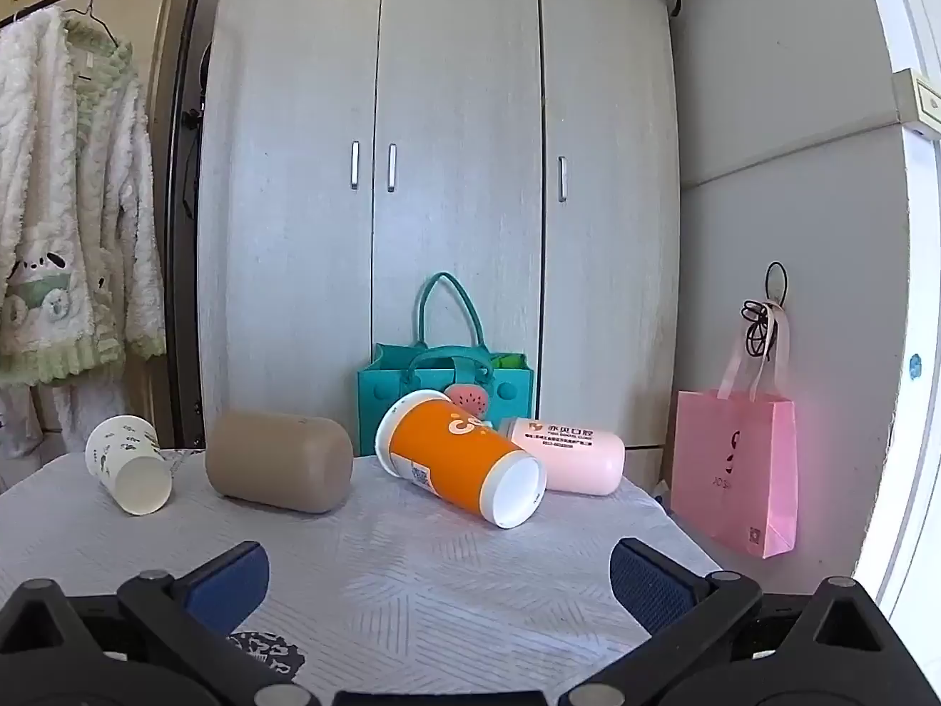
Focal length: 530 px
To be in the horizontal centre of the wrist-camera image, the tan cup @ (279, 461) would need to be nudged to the right.
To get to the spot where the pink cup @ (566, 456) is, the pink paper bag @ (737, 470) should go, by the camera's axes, 418 mm to the left, 53 mm up and 379 mm back.
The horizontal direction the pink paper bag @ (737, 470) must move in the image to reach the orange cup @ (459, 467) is left.
